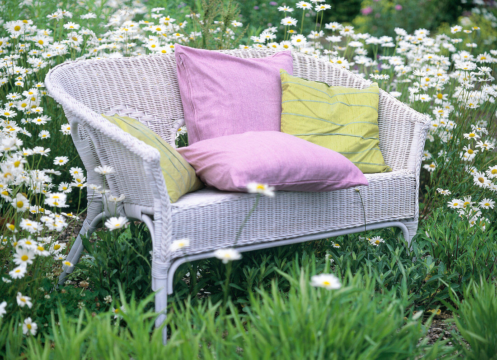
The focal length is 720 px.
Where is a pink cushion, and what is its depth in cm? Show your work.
Pixel: (269, 164)
Opposite edges: (179, 151), (365, 177)
Size in the image = √((365 - 179)² + (177 - 151)²) = 188 px
True size ≈ 53.6 cm
Depth = focal length · true size / size in the image = 720 · 53.6 / 188 = 205.3 cm
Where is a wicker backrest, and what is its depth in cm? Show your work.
Pixel: (165, 103)
Opposite edges: (49, 76), (421, 118)
Size in the image = √((421 - 49)² + (118 - 76)²) = 374 px
True size ≈ 127.7 cm
Depth = focal length · true size / size in the image = 720 · 127.7 / 374 = 245.8 cm
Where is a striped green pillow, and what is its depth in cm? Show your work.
Pixel: (334, 119)
Opposite edges: (282, 86), (391, 169)
Size in the image = √((391 - 282)² + (169 - 86)²) = 137 px
True size ≈ 46.9 cm
Depth = focal length · true size / size in the image = 720 · 46.9 / 137 = 246.5 cm
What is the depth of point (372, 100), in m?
2.53
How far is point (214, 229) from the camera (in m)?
2.00
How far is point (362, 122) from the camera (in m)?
2.48
